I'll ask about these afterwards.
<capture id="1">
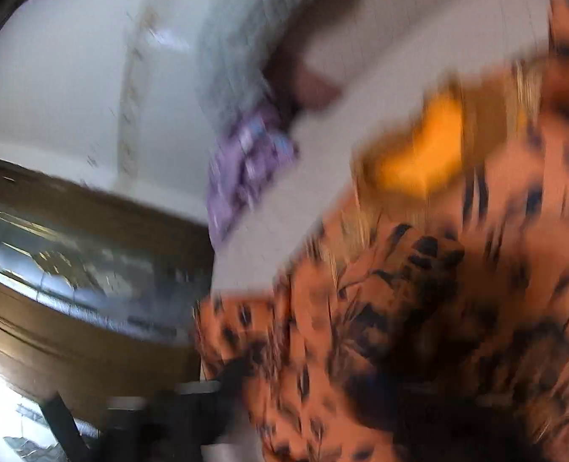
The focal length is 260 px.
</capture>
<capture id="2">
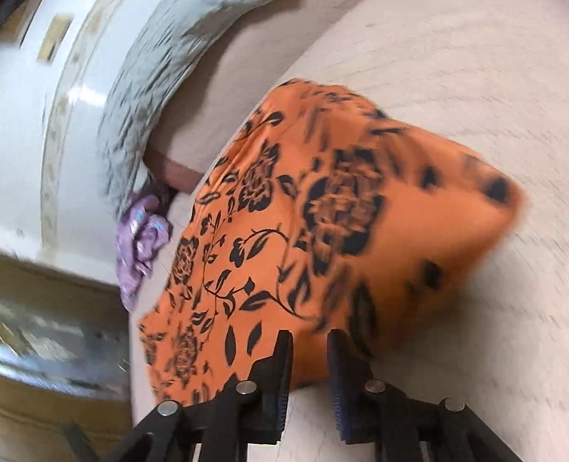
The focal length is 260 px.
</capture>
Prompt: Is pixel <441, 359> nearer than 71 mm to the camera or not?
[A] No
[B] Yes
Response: [A] No

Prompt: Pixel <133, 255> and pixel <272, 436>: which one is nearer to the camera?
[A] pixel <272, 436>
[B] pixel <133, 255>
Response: [A] pixel <272, 436>

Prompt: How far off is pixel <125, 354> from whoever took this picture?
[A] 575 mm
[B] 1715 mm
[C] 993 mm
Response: [C] 993 mm

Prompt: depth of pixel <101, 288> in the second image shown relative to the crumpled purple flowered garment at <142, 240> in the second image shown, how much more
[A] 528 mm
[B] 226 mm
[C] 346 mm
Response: [A] 528 mm

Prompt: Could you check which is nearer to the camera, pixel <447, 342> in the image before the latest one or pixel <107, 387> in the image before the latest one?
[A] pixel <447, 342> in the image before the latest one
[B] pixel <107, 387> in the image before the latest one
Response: [A] pixel <447, 342> in the image before the latest one

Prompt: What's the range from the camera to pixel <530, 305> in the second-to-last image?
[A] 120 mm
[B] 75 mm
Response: [B] 75 mm

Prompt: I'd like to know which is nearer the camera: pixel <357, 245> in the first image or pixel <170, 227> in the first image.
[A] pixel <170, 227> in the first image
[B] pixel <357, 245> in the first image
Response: [B] pixel <357, 245> in the first image

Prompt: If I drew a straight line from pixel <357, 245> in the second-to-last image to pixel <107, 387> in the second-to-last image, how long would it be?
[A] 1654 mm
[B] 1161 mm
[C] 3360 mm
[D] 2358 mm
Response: [B] 1161 mm

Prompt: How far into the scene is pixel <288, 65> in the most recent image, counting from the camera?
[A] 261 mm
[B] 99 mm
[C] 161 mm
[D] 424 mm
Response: [D] 424 mm

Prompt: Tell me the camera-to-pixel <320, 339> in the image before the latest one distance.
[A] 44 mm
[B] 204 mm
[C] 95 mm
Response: [B] 204 mm

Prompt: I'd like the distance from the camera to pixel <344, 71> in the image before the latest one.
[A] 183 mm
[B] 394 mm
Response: [B] 394 mm

